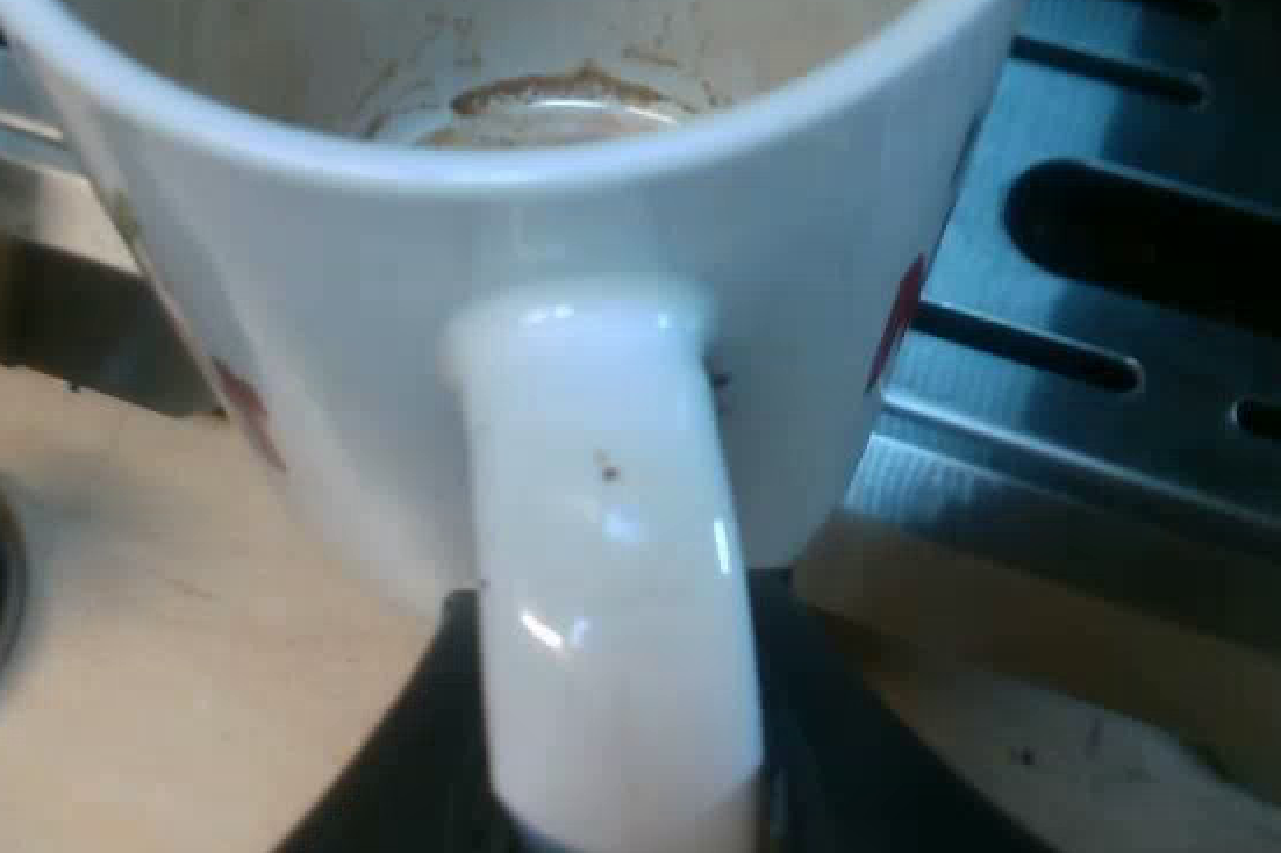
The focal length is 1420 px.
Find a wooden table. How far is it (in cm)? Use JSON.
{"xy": [142, 710], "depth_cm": 22.9}
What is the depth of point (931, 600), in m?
0.19
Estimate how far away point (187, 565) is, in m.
0.24
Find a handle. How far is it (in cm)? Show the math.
Position in the image: (607, 570)
Edge pixels: (480, 604), (746, 579)
Apparent size = √((746 − 480)² + (604 − 579)²) = 267 px
Real size ≈ 1.6 cm
Depth = focal length × real size / apparent size = 1420 × 1.6 / 267 = 8.5 cm
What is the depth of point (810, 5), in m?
0.15
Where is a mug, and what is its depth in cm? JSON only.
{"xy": [538, 94], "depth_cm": 17.7}
